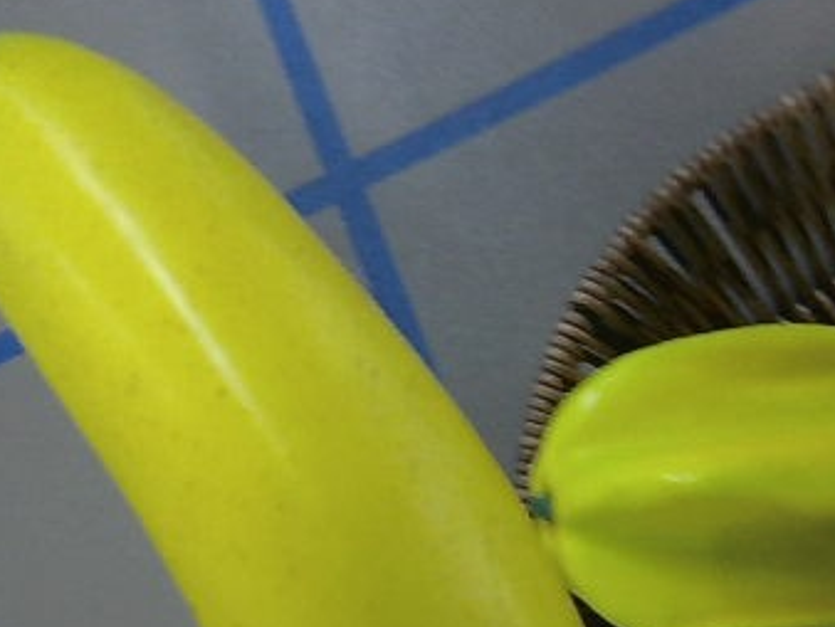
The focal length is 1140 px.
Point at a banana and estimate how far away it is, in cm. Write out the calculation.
Position in the image: (344, 536)
Edges: (189, 601), (492, 461)
Size in pixels = √((492 - 189)² + (601 - 461)²) = 334 px
Physical size ≈ 3.6 cm
Distance from the camera = focal length · physical size / size in pixels = 1140 · 3.6 / 334 = 12.3 cm
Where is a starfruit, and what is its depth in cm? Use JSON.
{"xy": [784, 475], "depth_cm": 22.9}
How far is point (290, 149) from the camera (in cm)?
38.4
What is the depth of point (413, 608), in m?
0.114
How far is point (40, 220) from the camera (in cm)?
13.0
